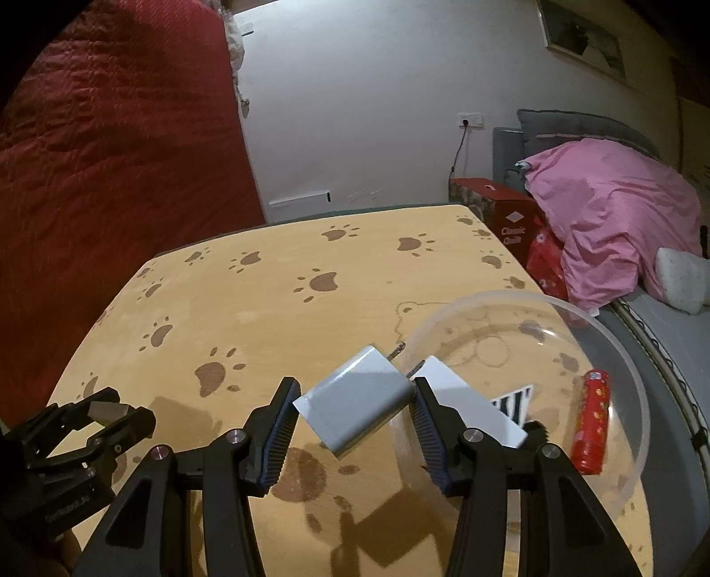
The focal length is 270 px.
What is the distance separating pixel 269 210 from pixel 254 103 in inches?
28.86

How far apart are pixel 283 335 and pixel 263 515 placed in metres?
0.180

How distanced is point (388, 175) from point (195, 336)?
156.3cm

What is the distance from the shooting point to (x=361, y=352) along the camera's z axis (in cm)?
11.5

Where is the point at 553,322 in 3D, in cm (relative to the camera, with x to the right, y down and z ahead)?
(20.4, 1.0, 23.2)

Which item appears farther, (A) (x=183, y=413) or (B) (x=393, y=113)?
(B) (x=393, y=113)

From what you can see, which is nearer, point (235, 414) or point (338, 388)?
point (338, 388)

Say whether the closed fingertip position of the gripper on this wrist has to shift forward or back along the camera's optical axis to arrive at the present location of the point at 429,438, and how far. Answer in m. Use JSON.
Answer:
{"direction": "back", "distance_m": 0.047}

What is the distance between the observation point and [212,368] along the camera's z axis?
25.7cm

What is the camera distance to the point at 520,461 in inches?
2.50

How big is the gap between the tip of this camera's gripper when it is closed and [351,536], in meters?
0.107

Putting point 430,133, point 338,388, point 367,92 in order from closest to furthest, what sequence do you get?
point 338,388 < point 367,92 < point 430,133

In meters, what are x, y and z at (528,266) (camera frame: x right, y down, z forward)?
(0.928, -0.254, 1.259)

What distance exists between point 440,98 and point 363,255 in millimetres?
1525

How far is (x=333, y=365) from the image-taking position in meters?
0.245

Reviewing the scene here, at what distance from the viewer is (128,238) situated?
50.9 cm

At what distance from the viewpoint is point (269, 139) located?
53.75 inches

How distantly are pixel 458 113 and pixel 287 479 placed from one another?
6.050ft

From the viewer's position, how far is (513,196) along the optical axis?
1130 millimetres

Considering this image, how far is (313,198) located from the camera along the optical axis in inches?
63.57

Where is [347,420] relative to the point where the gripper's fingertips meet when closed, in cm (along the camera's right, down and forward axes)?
(-0.5, 0.4, -3.2)

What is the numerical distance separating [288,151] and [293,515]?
1.742m

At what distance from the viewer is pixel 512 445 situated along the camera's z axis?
12.4 cm

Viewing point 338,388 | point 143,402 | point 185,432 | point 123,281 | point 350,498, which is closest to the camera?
point 338,388

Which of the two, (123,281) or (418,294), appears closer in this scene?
(418,294)

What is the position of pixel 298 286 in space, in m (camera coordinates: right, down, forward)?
(-0.074, -0.035, 0.347)

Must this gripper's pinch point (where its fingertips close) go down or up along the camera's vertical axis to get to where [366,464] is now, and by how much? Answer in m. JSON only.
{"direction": "down", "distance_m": 0.070}
